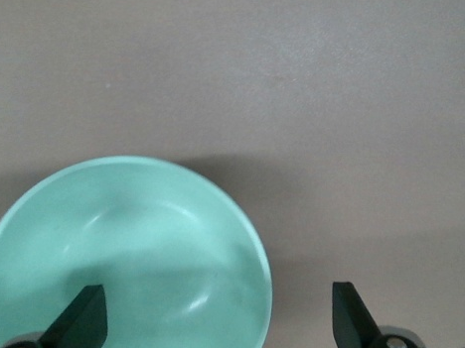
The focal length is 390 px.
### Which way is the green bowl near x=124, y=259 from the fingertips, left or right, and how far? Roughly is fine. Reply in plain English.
From here, 55 mm to the left.

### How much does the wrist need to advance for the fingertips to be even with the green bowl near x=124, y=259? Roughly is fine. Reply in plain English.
48 mm or so.

